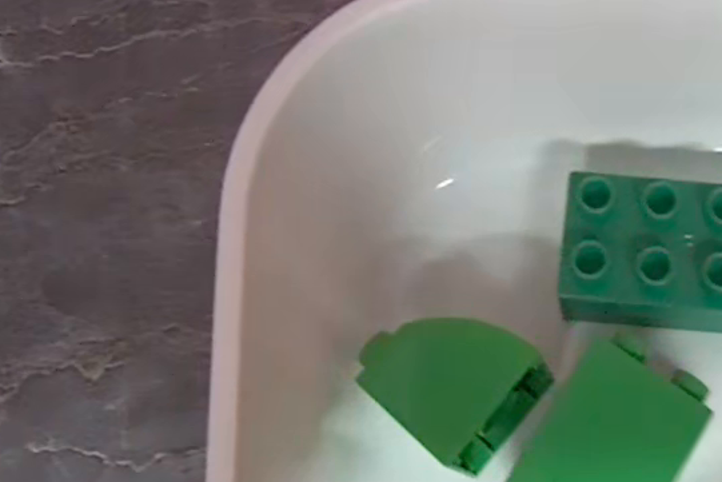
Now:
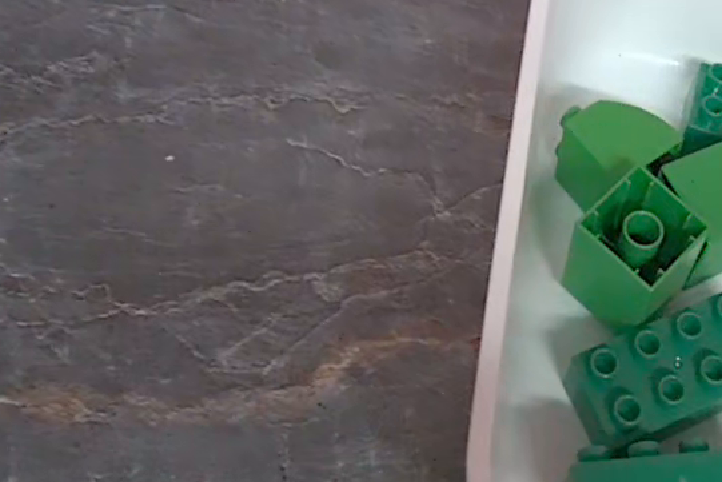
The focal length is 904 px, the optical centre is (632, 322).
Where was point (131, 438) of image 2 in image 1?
out of view
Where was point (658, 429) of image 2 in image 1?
out of view
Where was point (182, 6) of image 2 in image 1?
out of view
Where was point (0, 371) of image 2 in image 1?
out of view
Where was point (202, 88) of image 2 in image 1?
out of view
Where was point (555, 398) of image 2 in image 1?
out of view
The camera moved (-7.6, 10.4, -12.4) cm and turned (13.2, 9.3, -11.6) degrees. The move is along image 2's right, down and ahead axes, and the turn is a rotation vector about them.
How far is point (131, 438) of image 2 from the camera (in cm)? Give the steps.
Same point in image 1: out of view, so can't triangulate
Depth by eye ≈ 26.8 cm
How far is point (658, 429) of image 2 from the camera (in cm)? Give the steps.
Same point in image 1: out of view, so can't triangulate
Depth by eye ≈ 28.5 cm
